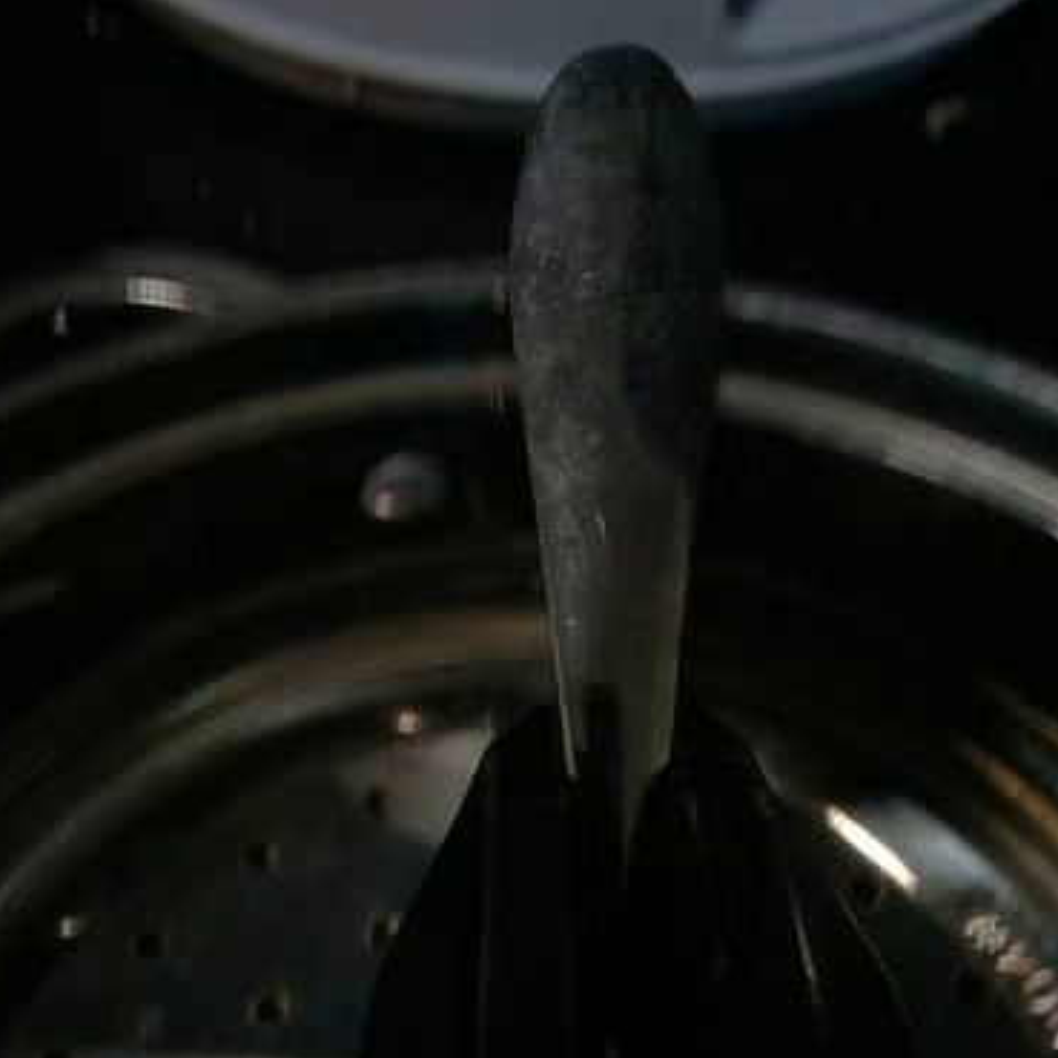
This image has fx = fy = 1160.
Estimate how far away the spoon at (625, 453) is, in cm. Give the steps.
True span ≈ 6.9 cm
Edge pixels: (603, 51), (644, 789)
Span in pixels = sqrt((644 - 603)^2 + (789 - 51)^2) = 739 px
Depth = focal length * true span / span in pixels = 1160 * 6.9 / 739 = 10.8 cm
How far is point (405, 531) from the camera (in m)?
0.153
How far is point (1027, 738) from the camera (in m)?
0.159
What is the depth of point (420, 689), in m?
0.166
